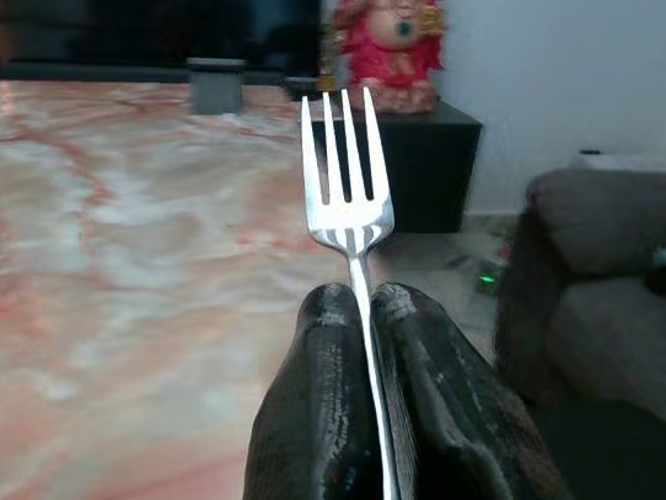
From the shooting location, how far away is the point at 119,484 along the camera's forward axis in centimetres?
17.4

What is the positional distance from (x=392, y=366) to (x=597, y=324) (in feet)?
3.045

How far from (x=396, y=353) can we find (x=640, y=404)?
2.881ft

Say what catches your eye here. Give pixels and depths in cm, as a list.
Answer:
- fork (349, 218): 12.9 cm

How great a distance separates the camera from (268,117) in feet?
2.146

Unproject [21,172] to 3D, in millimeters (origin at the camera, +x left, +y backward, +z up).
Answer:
(274, -431, 68)

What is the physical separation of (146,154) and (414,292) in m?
0.462

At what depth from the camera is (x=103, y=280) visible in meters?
0.287

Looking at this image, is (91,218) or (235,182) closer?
(91,218)

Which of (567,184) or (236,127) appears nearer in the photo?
(236,127)

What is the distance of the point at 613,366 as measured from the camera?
2.732 feet

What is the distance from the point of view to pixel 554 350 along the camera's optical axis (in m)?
0.978

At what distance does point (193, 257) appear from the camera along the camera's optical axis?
0.316m

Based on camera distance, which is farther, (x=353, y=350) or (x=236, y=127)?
(x=236, y=127)

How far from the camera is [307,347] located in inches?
2.89

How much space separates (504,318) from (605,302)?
0.314 metres

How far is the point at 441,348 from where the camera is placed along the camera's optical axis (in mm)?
72

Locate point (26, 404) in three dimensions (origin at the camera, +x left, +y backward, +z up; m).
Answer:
(0.126, -0.202, -0.064)
